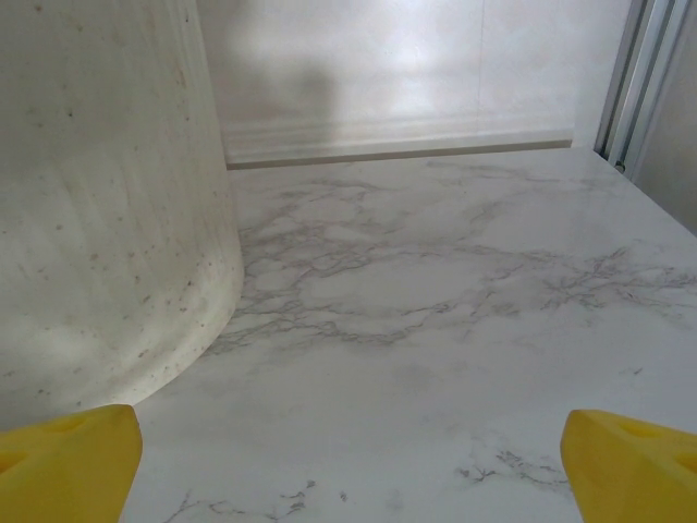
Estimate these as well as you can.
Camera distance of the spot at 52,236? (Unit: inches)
around 6.1 in
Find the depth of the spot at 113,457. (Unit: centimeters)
around 8.5 cm
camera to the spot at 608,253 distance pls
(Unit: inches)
around 11.8 in
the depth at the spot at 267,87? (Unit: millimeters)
around 444 mm
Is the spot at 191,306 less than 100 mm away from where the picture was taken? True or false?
false
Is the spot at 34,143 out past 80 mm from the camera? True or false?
true
